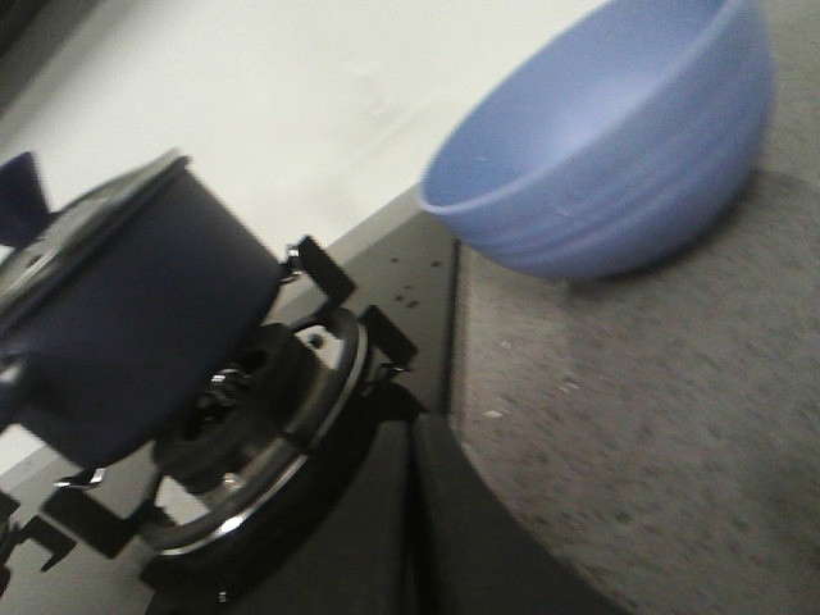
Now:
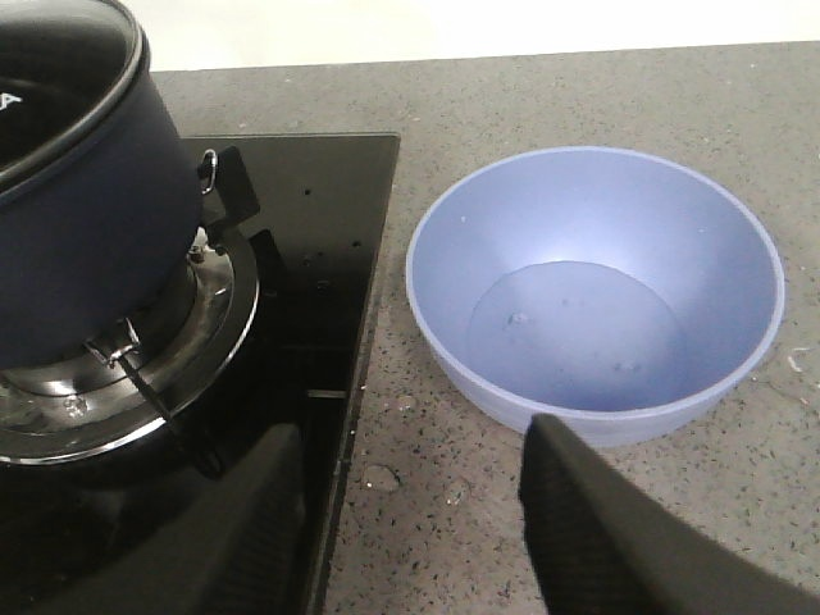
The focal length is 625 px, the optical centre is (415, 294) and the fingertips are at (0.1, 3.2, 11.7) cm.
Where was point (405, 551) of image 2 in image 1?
[530, 450]
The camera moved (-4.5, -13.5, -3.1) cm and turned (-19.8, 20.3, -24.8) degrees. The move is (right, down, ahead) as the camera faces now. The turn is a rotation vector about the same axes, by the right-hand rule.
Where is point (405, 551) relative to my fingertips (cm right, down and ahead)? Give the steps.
Same point in image 1: (530, 450)
Lens distortion: small
Corrected for the turn = (530, 450) rotated by (19.8, -20.3, 24.8) degrees = (282, 221)
Shift in y = 221 − 551 = -330 px
Pixels from centre = 221 − 294 = -73 px
Depth = (focal length × move down − pixels from centre × move ahead) / shift = (625 × (-13.5) − (-73) × (-3.1)) / (-330) = (-8437.5 − 226.3) / (-330) = -8663.8 / (-330) = 26.3 cm
Right of the camera = (x − centre x) × depth / focal length = (405 − 415) × 26.3 / 625 = -0.4 cm
Down from the camera = (y − centre y) × depth / focal length = (551 − 294) × 26.3 / 625 = 10.8 cm
Offset = (right, down, depth) − fingertips = (-0.4, 10.8, 26.3) − (0.1, 3.2, 11.7) = (-0.5, 7.6, 14.6) cm
Between the fingers? no
